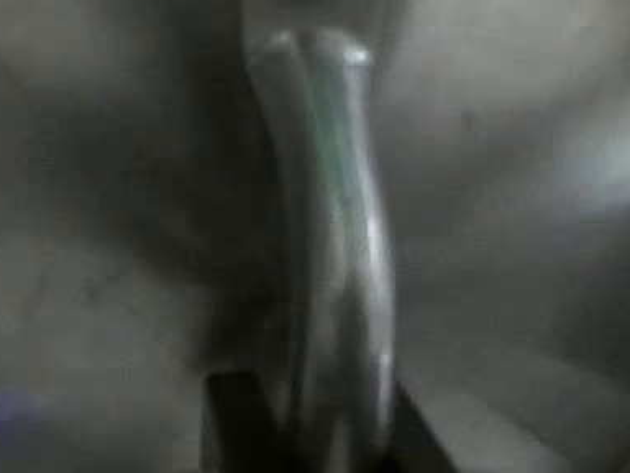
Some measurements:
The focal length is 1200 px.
Q1. How far off is the arched metal handle at pixel [338, 271] from the spot at [245, 452], in inches?
A1. ~0.9 in

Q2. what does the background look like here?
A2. blurry, mostly grey surface

Q3. In this picture, how far from the camera is the spot at [127, 18], in inches?
A3. ~6.2 in

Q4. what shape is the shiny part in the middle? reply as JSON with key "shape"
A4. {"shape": "long, gently curved bar"}

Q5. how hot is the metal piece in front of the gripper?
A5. Can't tell its temperature from a photo.

Q6. Based on this photo, what's the distance between the spot at [296, 99] and the spot at [127, 18], in inches?
A6. ~1.0 in

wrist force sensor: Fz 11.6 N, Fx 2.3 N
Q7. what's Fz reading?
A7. 11.6 N

Q8. Okay, the arched metal handle at pixel [338, 271] versus the spot at [23, 322]: which one's closer to the camera?
A8. the arched metal handle at pixel [338, 271]

